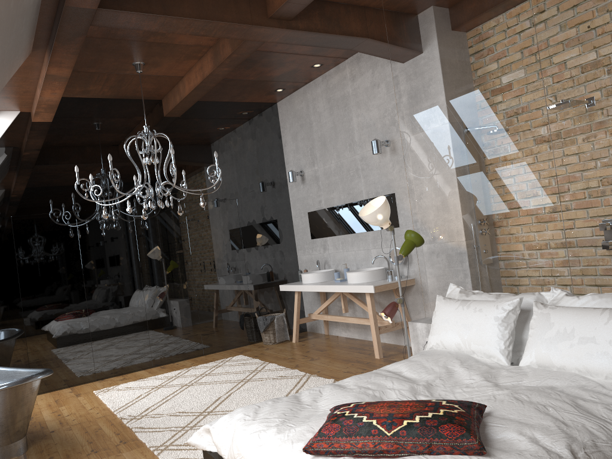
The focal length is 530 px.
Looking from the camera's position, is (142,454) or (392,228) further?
(392,228)

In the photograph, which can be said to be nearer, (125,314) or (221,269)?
(125,314)

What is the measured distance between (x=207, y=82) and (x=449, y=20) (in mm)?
2716

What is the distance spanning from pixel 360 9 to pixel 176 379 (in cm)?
416

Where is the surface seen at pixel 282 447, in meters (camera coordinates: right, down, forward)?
(-0.11, 0.99, 2.41)

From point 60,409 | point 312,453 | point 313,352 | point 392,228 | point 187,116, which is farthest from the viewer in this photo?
point 187,116

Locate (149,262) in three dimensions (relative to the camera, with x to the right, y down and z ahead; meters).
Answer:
(-1.96, 0.41, 6.61)

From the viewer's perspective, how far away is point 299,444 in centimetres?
238

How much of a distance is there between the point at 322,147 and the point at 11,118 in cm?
364

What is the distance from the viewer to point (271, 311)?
292 inches

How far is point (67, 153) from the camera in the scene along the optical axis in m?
6.23

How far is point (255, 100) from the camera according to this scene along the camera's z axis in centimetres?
747

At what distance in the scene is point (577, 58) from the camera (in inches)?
129

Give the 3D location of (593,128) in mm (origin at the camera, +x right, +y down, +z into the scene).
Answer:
(1757, -619, 3236)

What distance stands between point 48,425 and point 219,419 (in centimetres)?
248

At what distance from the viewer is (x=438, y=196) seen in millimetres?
4376

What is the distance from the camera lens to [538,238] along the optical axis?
11.9 feet

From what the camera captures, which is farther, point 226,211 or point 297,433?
point 226,211

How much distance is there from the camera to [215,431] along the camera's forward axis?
295 cm

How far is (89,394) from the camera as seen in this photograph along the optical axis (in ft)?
18.2

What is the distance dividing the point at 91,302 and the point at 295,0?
417 centimetres

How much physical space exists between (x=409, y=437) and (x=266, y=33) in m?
3.48

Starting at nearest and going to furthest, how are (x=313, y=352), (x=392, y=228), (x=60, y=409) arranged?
(x=392, y=228) < (x=60, y=409) < (x=313, y=352)
